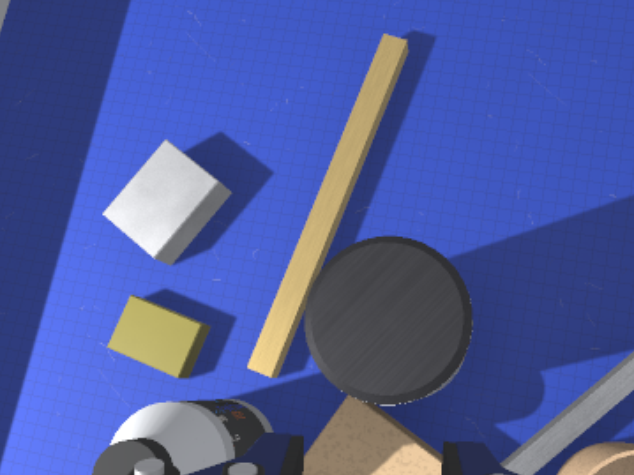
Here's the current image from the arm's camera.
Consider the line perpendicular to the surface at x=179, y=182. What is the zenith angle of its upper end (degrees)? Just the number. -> 0
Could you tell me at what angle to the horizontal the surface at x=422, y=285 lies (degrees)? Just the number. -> 0
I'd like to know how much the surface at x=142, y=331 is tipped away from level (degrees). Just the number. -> 0
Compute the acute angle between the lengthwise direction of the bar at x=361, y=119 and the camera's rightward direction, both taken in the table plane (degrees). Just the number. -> 68
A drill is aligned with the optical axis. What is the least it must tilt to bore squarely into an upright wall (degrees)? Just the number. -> 72
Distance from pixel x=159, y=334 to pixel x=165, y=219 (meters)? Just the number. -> 0.07
